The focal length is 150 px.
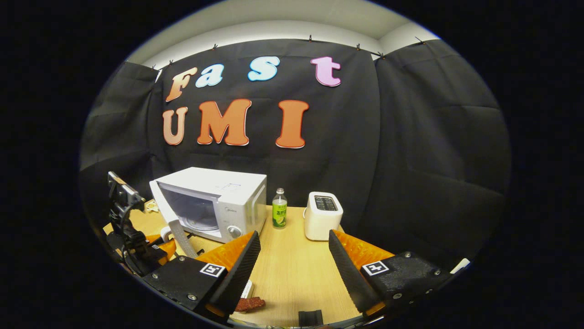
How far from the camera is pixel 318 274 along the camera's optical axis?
1.075 feet

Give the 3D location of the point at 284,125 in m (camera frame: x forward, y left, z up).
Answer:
(0.746, 0.046, 0.253)

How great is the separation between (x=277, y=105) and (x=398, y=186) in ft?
2.701

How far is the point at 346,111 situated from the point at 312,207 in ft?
2.018

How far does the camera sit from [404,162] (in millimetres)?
592

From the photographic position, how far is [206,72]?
2.037 feet

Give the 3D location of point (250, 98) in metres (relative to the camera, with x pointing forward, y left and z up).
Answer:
(0.705, 0.238, 0.442)

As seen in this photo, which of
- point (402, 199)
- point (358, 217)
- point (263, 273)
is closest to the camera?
point (263, 273)

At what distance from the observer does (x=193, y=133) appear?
0.716 metres

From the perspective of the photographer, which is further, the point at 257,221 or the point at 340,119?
the point at 340,119

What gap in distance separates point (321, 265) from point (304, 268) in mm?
63

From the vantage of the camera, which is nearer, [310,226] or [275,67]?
[310,226]

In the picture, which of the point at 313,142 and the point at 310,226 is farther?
the point at 313,142

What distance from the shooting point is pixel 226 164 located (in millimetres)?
783

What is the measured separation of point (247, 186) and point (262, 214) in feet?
0.609

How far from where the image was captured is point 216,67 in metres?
0.616

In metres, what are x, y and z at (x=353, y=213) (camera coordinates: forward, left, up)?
(0.860, -0.401, -0.343)

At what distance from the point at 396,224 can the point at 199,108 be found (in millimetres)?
1363

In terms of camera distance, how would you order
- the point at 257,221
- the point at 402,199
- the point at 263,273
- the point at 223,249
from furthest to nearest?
the point at 402,199, the point at 257,221, the point at 263,273, the point at 223,249

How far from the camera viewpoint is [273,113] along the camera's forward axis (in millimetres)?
730

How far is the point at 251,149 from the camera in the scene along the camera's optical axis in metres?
0.770

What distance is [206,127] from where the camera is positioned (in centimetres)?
71.6

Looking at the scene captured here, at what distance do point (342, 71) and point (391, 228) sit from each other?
109.2 centimetres
